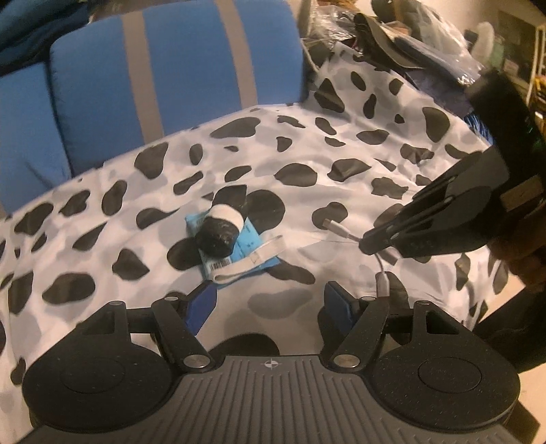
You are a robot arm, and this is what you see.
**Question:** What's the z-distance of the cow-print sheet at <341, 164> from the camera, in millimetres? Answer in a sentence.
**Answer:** Relative to the camera, the cow-print sheet at <341, 164> sits at a depth of 415 mm.

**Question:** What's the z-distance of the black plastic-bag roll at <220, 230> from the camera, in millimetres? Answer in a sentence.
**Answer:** Relative to the camera, the black plastic-bag roll at <220, 230> sits at a depth of 257 mm.

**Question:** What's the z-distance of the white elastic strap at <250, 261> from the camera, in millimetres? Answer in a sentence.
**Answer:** Relative to the camera, the white elastic strap at <250, 261> sits at a depth of 267 mm.

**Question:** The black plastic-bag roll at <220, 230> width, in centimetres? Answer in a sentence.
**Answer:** The black plastic-bag roll at <220, 230> has a width of 4.0 cm.

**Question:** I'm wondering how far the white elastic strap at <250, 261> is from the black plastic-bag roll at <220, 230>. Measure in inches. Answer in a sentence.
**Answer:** The black plastic-bag roll at <220, 230> and the white elastic strap at <250, 261> are 1.8 in apart.

